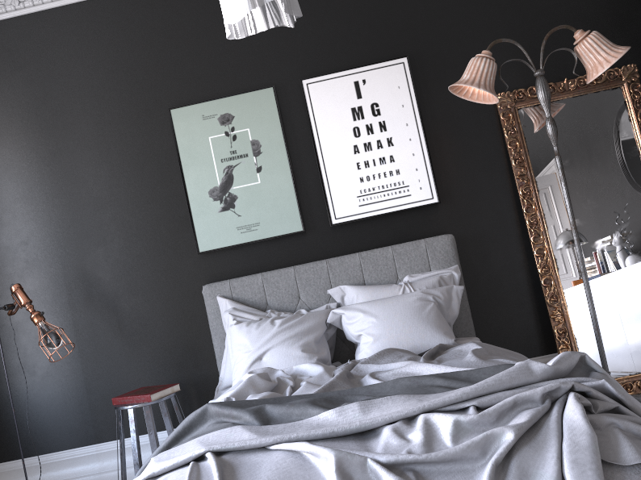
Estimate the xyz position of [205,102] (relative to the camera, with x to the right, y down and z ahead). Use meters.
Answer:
(-0.83, -0.99, 5.10)

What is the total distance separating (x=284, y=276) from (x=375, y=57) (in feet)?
5.56

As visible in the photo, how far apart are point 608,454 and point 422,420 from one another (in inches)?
24.2

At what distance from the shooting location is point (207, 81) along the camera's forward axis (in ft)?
16.9

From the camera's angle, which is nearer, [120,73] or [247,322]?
[247,322]

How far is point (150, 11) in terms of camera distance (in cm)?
516

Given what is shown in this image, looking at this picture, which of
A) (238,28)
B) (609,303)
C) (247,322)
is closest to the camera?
(238,28)

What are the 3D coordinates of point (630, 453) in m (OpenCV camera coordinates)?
(1.00, 0.69, 2.38)

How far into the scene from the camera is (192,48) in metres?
5.15

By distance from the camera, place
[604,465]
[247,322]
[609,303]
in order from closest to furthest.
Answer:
[604,465], [247,322], [609,303]

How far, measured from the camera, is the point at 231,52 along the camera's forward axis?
5150mm

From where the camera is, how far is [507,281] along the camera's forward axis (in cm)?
511

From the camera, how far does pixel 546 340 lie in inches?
201

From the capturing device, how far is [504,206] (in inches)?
202

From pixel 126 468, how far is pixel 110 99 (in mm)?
2673

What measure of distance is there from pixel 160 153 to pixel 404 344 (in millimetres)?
2244

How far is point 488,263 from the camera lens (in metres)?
5.12

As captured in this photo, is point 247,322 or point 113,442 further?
point 113,442

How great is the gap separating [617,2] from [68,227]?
4.23 metres

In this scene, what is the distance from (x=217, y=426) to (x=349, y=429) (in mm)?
620

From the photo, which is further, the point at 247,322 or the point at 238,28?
the point at 247,322

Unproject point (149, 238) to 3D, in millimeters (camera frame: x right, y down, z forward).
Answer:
(-1239, -12, 5138)

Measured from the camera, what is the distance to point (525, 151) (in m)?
5.04
